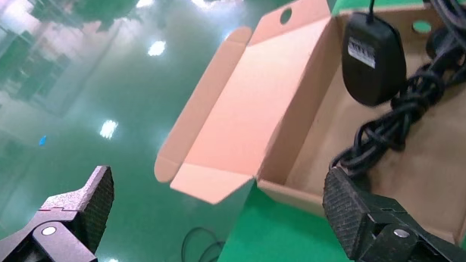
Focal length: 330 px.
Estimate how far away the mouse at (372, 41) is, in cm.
28.4
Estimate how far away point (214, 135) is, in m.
0.504
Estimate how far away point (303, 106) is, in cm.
39.2
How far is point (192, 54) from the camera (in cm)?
202.7
